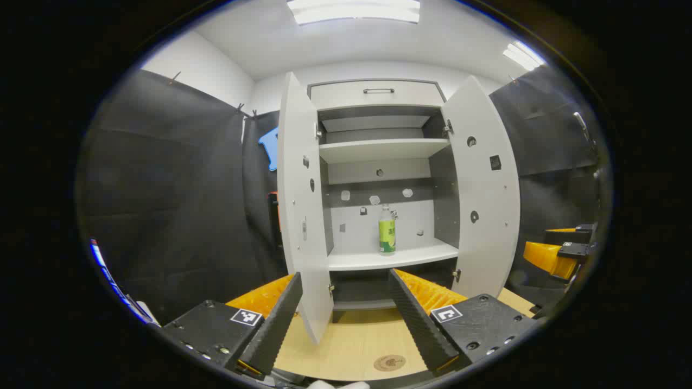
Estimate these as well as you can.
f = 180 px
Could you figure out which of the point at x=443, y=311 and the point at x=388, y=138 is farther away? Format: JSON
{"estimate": "point at x=388, y=138"}
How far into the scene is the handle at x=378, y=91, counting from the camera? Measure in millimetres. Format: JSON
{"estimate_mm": 505}
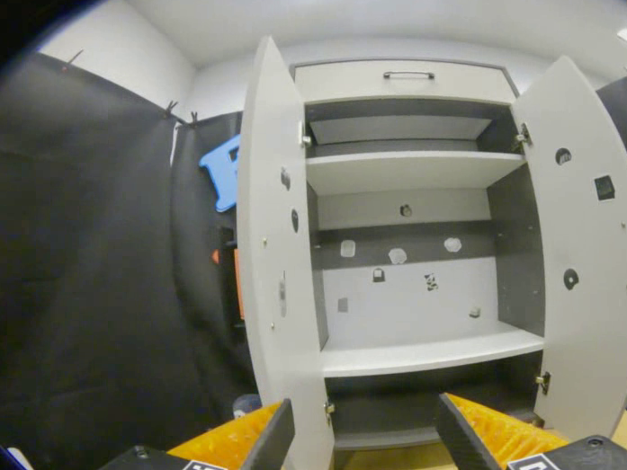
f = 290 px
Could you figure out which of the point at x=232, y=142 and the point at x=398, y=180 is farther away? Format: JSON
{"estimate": "point at x=232, y=142"}
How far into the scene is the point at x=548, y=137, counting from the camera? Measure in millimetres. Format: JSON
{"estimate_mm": 359}
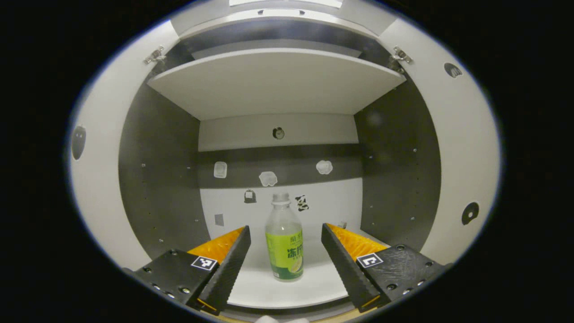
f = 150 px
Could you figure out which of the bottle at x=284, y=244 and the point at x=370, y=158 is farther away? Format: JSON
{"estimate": "point at x=370, y=158"}
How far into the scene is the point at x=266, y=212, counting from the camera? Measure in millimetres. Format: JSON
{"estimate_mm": 354}
